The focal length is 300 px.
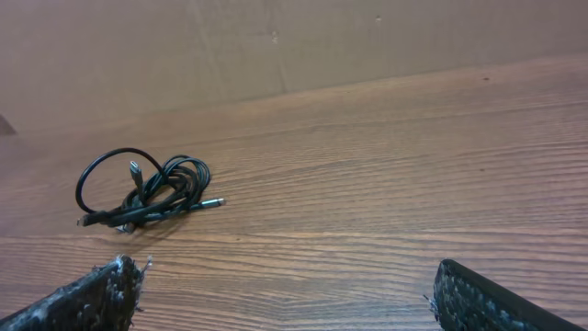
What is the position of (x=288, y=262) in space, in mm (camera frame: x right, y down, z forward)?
(-3, 95, 287)

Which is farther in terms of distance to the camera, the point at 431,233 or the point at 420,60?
the point at 420,60

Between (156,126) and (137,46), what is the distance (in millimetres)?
170

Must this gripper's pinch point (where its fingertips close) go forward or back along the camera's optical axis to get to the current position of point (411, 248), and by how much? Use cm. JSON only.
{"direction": "forward", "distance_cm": 17.4}

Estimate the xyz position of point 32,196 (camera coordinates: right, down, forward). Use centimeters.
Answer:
(-45.5, 5.6, 51.9)

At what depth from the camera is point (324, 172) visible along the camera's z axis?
1.267 ft

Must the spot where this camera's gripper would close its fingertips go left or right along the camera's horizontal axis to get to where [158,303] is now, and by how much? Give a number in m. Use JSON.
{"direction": "left", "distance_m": 0.127}

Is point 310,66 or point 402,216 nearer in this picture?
point 402,216

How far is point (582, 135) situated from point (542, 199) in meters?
0.127

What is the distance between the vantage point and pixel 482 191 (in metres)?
0.302

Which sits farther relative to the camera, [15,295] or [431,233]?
[15,295]

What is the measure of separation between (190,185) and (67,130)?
60.0cm

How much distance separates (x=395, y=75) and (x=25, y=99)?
91.3cm

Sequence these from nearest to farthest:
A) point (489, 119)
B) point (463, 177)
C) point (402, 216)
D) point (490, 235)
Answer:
point (490, 235)
point (402, 216)
point (463, 177)
point (489, 119)

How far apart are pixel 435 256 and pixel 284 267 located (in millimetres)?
135

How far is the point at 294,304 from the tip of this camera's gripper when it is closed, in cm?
17.8

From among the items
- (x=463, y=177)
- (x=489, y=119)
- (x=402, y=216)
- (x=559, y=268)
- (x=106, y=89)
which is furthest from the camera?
(x=106, y=89)

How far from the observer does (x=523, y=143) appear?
13.55 inches

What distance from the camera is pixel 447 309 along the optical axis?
0.289 ft

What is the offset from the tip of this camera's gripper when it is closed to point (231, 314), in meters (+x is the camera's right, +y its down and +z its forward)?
(-0.052, 0.096, 0.163)

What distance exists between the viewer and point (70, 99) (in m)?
0.739

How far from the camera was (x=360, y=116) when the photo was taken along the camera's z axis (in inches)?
18.92

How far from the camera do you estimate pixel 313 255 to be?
287 mm

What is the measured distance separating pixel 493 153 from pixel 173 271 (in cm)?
38.1

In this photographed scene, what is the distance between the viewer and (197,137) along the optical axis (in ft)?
1.832

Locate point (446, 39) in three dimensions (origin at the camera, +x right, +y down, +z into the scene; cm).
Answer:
(27.0, -21.6, 51.4)

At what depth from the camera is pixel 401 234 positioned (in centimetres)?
28.3
